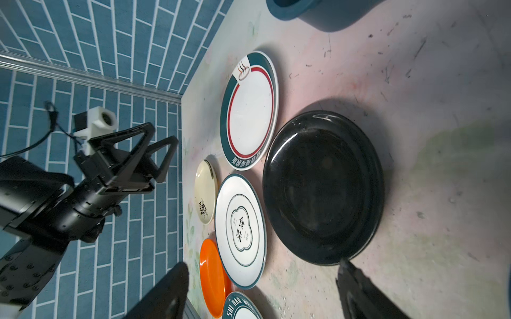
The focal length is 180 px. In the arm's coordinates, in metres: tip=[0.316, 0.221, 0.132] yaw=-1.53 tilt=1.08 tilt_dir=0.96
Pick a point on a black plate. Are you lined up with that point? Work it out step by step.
Black plate: pixel (323, 187)
Where the gripper would land, going straight down: (360, 236)
Offset right in the image ≈ -0.038 m
Offset up in the image ≈ 0.040 m
Image right, in the arm's axes = (cos(yaw), sin(yaw)) = (cos(-1.53), sin(-1.53)) = (0.041, -0.999)
Image up, in the arm's axes = (-sin(yaw), cos(yaw)) = (0.999, 0.041)
Move = offset right · image right + offset up · image up = -0.038 · (0.041, -0.999) + 0.040 · (0.999, 0.041) = (0.038, 0.040) m
Goal = tip + move = (0.316, 0.221) + (0.038, 0.040) = (0.354, 0.261) m
Distance to move = √(0.038² + 0.040²) = 0.055 m
Lined up (within 0.02 m)? 0.055 ≥ 0.02, so no
